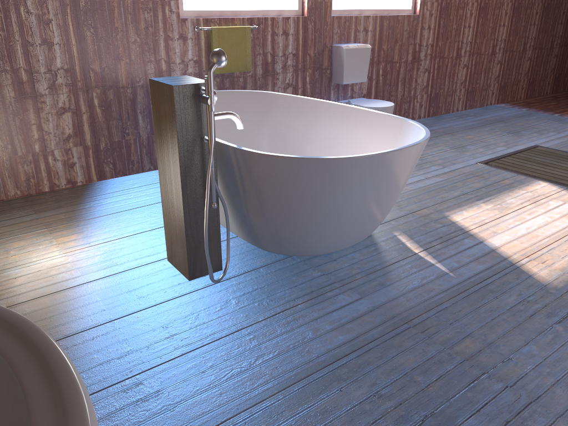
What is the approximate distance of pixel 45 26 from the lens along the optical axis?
129 inches

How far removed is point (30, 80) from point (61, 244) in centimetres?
128

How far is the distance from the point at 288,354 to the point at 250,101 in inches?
92.1

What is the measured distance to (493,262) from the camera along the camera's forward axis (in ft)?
8.66

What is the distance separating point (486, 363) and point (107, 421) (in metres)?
1.40

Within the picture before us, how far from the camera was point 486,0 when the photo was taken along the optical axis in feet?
19.4

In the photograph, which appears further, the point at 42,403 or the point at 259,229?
the point at 259,229

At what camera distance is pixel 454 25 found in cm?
573

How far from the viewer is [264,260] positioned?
8.69 feet

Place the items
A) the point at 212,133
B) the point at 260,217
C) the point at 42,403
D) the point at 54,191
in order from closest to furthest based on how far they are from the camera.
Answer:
the point at 42,403, the point at 212,133, the point at 260,217, the point at 54,191

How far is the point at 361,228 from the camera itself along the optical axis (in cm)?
258

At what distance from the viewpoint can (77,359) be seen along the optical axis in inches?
75.2

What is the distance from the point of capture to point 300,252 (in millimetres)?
2597

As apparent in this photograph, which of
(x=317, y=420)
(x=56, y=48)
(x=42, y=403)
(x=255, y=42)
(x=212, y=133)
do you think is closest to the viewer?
(x=42, y=403)

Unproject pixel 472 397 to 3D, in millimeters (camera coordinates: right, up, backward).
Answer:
(663, -649, -1732)

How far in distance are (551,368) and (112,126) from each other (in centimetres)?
325

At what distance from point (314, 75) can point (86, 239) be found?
279 cm

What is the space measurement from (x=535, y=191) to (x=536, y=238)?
864 millimetres

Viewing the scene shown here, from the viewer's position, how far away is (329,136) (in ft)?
11.1

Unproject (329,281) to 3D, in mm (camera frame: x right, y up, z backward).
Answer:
(225, -341, -2450)

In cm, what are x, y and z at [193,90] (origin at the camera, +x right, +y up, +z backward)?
(-39, 53, -214)

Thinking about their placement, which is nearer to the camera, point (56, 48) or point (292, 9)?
point (56, 48)

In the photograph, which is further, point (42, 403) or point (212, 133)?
point (212, 133)
